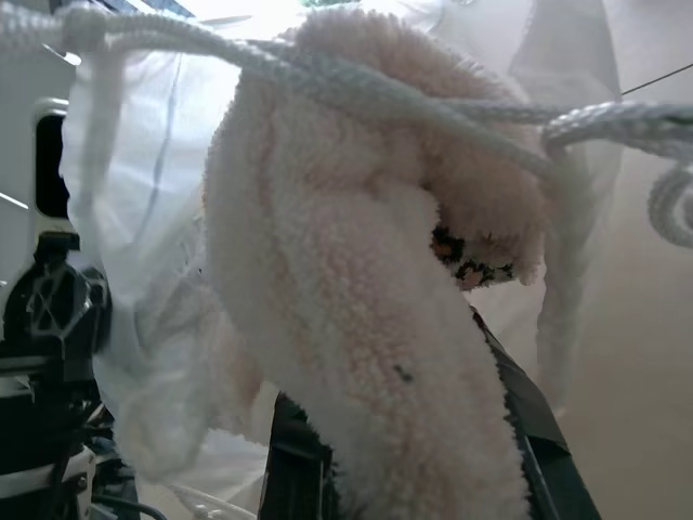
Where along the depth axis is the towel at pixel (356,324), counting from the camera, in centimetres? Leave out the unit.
5.3

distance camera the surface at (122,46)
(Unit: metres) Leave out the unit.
0.088

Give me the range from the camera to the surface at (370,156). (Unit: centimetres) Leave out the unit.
6.1

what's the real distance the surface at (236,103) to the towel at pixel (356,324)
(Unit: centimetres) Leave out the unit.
3.5

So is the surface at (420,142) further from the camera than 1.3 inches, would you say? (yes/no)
yes

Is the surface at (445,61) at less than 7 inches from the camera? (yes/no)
yes

